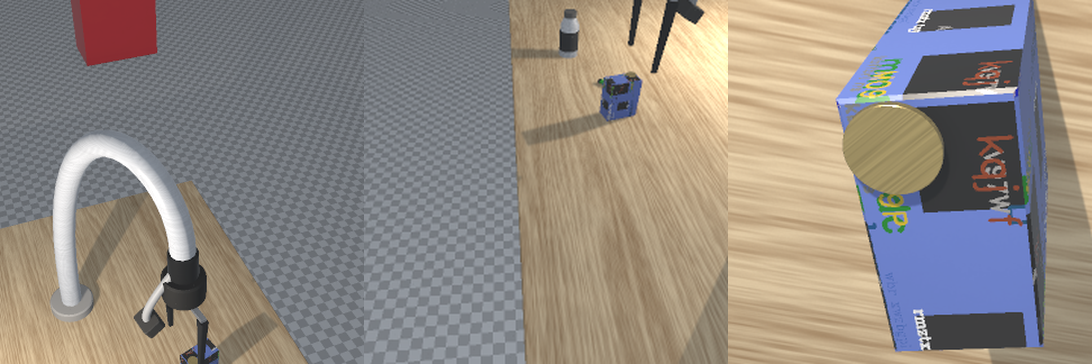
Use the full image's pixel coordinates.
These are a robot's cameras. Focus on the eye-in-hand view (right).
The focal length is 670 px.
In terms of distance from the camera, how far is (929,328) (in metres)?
0.153

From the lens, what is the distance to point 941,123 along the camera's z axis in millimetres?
127

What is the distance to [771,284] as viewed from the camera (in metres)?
0.262

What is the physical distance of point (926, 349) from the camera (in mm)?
156

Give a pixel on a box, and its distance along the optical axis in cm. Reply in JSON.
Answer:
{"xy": [979, 189], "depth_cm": 13.2}

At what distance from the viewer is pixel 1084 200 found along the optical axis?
218mm

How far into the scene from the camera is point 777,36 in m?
0.210

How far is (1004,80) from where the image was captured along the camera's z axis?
0.124m

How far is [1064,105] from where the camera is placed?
0.203m

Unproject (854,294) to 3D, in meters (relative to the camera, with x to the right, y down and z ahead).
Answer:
(-0.020, 0.042, 0.257)

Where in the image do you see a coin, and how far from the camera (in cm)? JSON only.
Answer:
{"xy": [893, 148], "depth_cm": 12.9}
